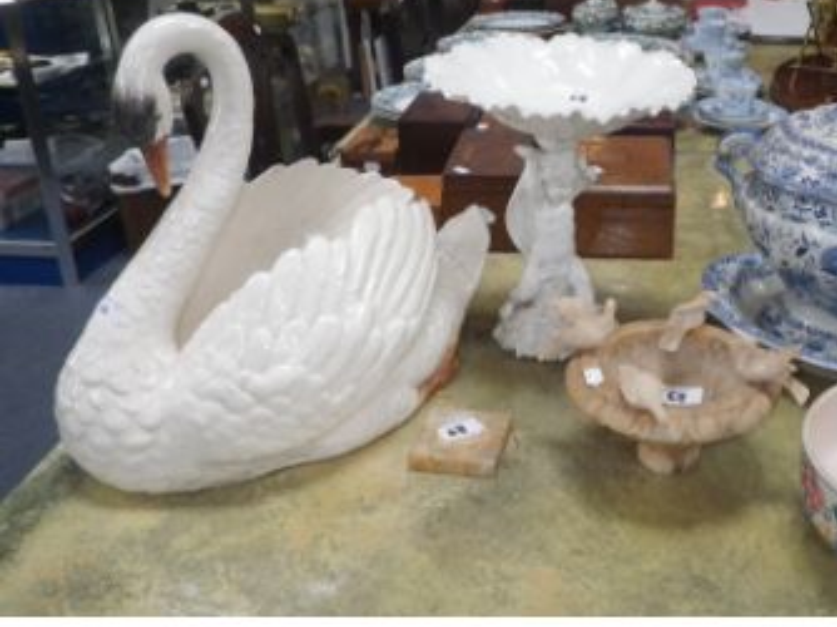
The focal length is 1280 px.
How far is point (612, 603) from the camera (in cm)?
94.3
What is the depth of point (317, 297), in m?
1.022
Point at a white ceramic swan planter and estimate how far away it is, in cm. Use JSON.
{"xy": [259, 302], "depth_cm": 101.0}
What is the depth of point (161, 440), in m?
0.997
